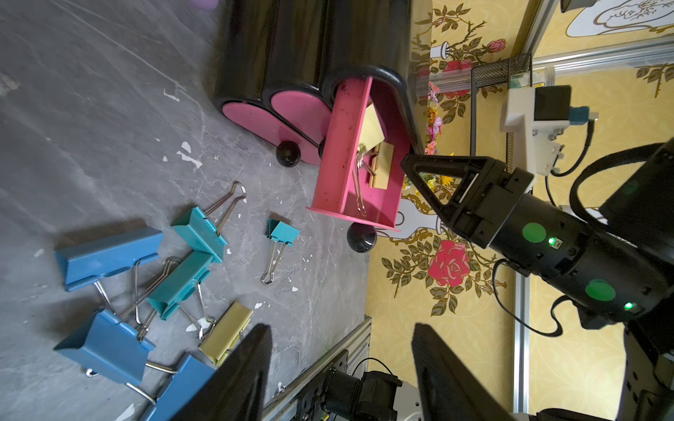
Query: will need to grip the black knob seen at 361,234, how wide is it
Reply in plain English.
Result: roughly 28 millimeters
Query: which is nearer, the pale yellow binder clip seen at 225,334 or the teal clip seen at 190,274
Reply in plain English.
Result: The teal clip is closest.
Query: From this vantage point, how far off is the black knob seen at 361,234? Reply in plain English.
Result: The depth is 222 millimeters.
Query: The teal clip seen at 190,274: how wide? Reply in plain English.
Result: Maybe 26 millimeters.
